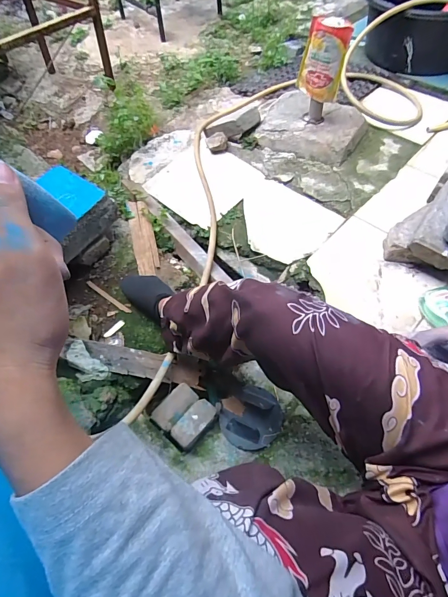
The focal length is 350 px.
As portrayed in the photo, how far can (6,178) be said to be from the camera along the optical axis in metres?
0.188

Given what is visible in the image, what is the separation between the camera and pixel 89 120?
1.325 m

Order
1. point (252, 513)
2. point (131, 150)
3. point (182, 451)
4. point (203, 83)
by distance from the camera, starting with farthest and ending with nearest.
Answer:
1. point (203, 83)
2. point (131, 150)
3. point (182, 451)
4. point (252, 513)

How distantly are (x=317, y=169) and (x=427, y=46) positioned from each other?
720 millimetres

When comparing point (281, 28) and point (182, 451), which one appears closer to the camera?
point (182, 451)

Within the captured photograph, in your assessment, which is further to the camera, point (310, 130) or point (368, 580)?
point (310, 130)

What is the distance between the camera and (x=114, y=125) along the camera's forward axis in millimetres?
1162

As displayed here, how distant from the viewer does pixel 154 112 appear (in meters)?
1.340

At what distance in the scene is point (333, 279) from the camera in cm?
85.6

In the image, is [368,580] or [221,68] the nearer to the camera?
[368,580]

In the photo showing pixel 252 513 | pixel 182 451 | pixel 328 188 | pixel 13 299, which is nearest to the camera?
pixel 13 299

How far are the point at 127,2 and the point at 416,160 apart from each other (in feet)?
5.599

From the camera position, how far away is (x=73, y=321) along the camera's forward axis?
32.73 inches

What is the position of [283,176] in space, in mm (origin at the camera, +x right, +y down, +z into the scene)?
(181, -372, 1058)

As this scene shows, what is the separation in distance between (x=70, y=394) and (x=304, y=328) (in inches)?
21.27

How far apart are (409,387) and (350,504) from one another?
17.5cm

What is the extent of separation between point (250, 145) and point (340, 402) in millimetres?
951

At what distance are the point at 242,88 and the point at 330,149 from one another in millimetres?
597

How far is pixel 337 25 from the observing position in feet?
2.933

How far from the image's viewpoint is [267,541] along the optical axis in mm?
261

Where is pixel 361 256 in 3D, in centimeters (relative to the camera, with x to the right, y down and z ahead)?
(34.8, -10.6, 88.2)

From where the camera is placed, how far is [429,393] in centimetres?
38.4

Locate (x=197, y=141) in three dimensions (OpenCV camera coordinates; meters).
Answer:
(-0.088, -0.518, 1.148)
